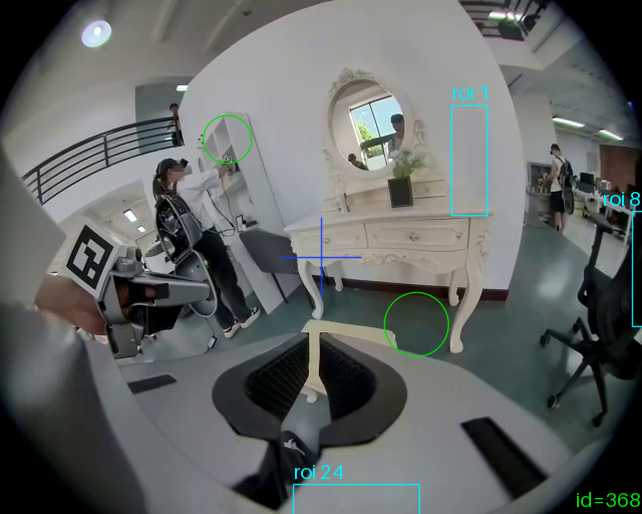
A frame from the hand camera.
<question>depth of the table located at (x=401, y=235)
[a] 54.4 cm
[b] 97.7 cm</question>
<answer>[a]</answer>
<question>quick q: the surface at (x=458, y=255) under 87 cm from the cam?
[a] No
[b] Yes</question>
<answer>[b]</answer>
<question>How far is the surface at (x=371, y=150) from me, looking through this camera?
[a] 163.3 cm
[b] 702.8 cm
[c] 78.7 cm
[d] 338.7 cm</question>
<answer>[c]</answer>
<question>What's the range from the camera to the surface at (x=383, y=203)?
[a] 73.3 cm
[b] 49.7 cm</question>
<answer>[a]</answer>
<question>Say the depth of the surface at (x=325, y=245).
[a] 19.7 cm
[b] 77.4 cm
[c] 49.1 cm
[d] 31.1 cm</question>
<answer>[b]</answer>
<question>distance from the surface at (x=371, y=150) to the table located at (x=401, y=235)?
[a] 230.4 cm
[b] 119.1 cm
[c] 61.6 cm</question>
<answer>[c]</answer>
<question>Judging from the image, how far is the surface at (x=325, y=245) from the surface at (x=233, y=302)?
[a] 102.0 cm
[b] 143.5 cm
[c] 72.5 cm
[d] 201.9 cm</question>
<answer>[a]</answer>
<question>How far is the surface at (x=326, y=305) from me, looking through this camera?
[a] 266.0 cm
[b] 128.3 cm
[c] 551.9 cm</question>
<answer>[b]</answer>
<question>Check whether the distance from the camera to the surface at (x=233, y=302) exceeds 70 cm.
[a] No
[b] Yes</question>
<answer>[b]</answer>
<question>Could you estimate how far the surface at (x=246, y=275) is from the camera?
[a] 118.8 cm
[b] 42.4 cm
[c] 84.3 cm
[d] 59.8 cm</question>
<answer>[a]</answer>
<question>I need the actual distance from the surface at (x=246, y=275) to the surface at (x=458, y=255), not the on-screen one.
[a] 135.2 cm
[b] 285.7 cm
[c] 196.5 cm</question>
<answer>[a]</answer>
